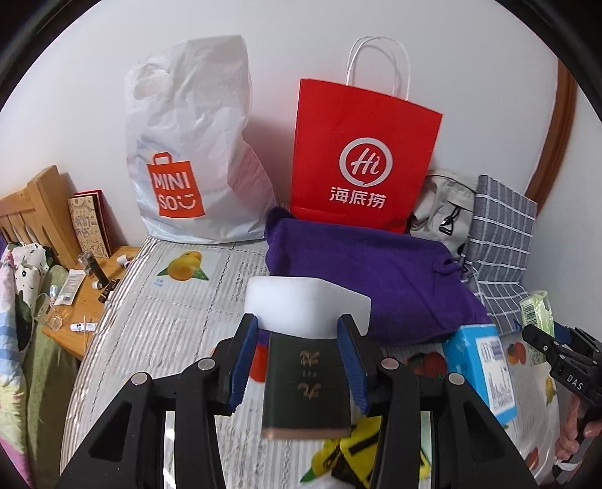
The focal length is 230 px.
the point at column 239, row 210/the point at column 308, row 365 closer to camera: The point at column 308, row 365.
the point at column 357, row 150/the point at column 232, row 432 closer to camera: The point at column 232, row 432.
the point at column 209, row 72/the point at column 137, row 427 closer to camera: The point at column 137, row 427.
